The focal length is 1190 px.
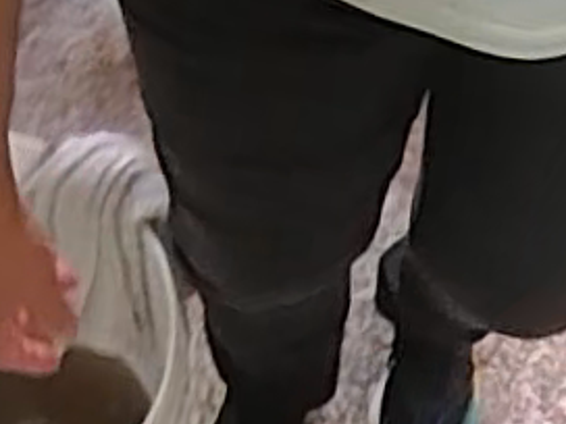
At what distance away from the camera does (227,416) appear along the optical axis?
1.08 meters

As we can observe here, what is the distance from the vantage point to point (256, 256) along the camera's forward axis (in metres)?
0.70

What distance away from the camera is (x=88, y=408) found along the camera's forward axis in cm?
106.7

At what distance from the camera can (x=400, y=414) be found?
1.09 metres

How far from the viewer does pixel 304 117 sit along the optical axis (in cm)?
63.0

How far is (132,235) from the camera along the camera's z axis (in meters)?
0.81

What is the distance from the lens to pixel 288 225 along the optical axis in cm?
68.6

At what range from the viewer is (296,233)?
2.282 feet

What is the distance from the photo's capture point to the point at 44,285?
0.57m
